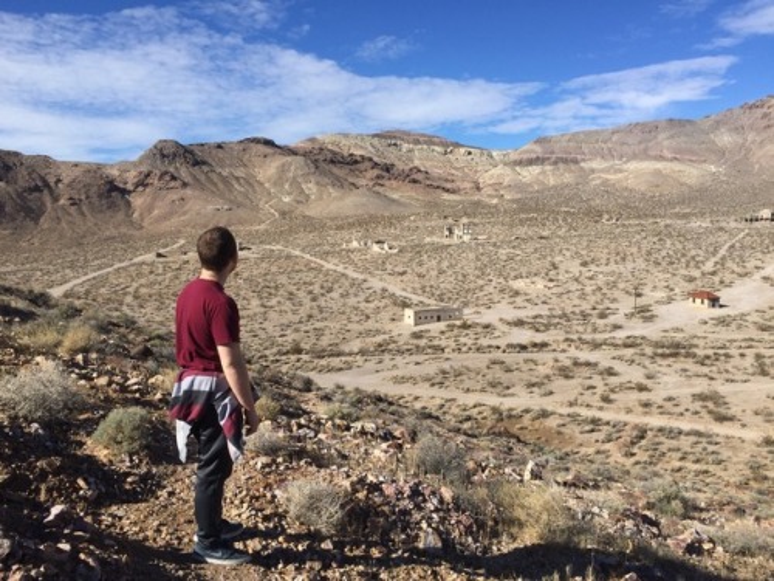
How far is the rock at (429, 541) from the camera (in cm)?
531.6
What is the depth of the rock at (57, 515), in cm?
448.0
